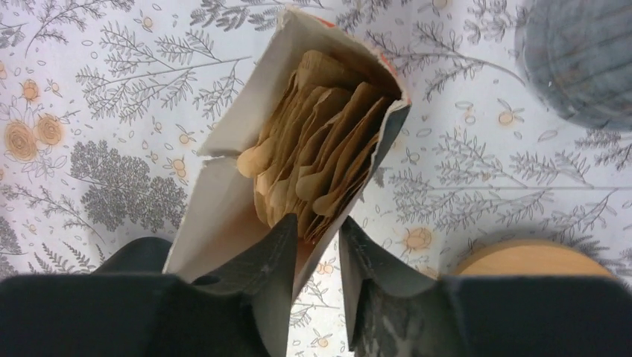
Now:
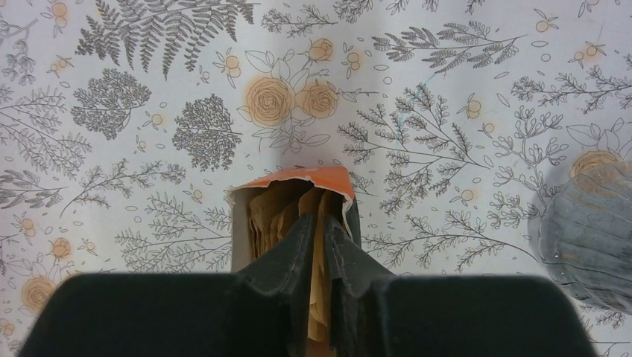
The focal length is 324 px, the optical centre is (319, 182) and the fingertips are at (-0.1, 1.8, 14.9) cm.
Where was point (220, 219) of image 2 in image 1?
[171, 49]
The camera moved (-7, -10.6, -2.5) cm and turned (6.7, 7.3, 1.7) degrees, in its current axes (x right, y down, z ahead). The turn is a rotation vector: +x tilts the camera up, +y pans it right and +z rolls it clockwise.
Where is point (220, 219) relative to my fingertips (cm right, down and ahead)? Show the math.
In image 1: (171, 49)
Lens distortion: small
With the camera's turn undone = (171, 49) rotated by (-6.7, -7.3, -1.7) degrees = (122, 89)
Shift in y = 89 - 219 = -130 px
Pixels from centre = 89 - 182 = -93 px
Depth = (focal length · move down - pixels from centre · move ahead) / shift = (324 · (-10.6) - (-93) · (-2.5)) / (-130) = (-3434.4 - 232.5) / (-130) = -3666.9 / (-130) = 28.2 cm
Right of the camera = (x - centre x) · depth / focal length = (220 - 319) · 28.2 / 324 = -8.6 cm
Down from the camera = (y - centre y) · depth / focal length = (219 - 182) · 28.2 / 324 = 3.2 cm
Offset = (right, down, depth) - fingertips = (-8.6, 3.2, 28.2) - (-0.1, 1.8, 14.9) = (-8.5, 1.4, 13.3) cm
Between the fingers? no
